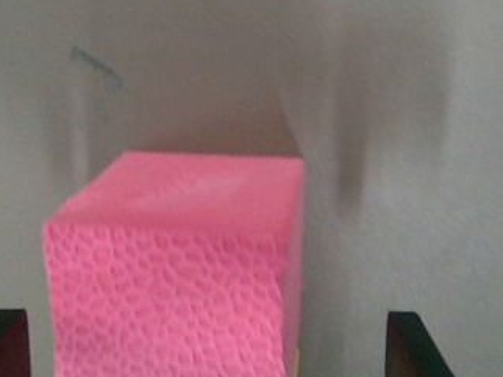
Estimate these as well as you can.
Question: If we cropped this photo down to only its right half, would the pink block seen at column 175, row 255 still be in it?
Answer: no

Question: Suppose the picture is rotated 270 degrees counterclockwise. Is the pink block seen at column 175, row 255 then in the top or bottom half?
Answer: top

